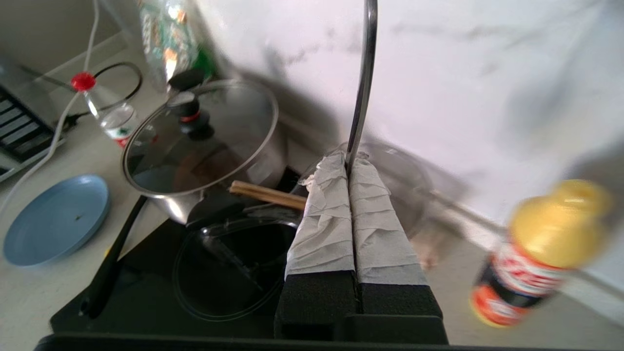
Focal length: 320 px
Which object, the surface at (440, 70) or the surface at (303, 142), has more distance to the camera? Tell me briefly.
Answer: the surface at (303, 142)
Compute the depth of the surface at (165, 187) in camera coordinates. Round it. Tell me briefly.
Answer: It's about 17 inches away.
Distance from camera to the surface at (71, 164): does it exceed 50 inches?
Answer: No.
Is the surface at (520, 68) farther from the camera than the surface at (133, 144), or is it the other way around? Tell me briefly.
Answer: The surface at (133, 144) is further away.
Looking at this photo, what's the depth of the surface at (175, 120)? Round it. Tell me briefly.
Answer: Roughly 21 inches.
